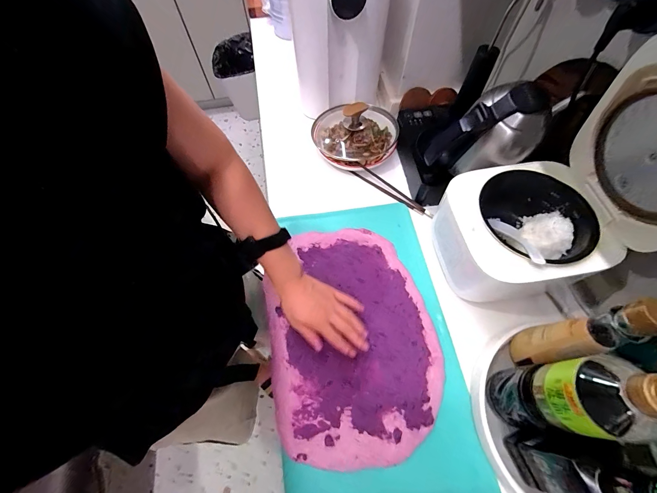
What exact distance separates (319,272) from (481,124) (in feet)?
1.249

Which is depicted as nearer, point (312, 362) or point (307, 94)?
point (312, 362)

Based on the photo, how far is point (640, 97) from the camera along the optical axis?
1.224 feet

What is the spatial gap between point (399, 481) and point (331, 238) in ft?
1.375

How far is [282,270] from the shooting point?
453mm

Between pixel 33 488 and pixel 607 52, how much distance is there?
1.211m

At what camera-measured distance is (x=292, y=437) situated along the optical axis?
0.457 metres

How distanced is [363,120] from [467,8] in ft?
1.069

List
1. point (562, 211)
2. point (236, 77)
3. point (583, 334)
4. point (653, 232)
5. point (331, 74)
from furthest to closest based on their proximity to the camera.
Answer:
point (236, 77) > point (331, 74) > point (562, 211) > point (653, 232) > point (583, 334)

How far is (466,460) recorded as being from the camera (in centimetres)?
44.4

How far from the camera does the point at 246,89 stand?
1.072 metres

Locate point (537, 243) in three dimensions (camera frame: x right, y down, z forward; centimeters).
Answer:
(36.1, -0.5, 50.1)

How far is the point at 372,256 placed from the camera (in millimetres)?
596

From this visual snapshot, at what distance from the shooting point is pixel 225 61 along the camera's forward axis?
112.3 centimetres

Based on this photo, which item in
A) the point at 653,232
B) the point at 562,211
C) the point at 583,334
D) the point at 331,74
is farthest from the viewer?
the point at 331,74

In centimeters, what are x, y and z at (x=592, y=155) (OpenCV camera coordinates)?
(42.5, -14.7, 46.9)

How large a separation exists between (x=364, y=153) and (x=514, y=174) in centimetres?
30.9

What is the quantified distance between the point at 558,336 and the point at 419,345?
0.199m

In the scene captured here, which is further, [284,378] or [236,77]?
[236,77]

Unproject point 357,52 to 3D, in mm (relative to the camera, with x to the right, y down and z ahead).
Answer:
(62, -427, 639)

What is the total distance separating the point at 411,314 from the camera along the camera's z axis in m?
0.538

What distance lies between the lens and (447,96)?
2.418 feet

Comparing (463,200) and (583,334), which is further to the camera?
(463,200)
